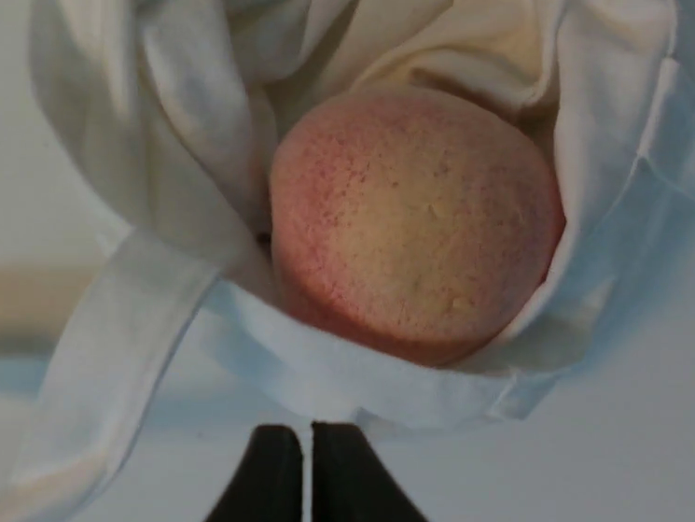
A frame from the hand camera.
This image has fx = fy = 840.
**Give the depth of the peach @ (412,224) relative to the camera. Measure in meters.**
Depth: 0.208 m.

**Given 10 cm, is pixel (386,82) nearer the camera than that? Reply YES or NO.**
NO

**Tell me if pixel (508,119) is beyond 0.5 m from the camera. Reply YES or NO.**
NO

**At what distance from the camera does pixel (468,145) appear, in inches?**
It's roughly 8.4 in from the lens.

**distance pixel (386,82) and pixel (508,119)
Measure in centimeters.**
Straight line: 3.8 cm.

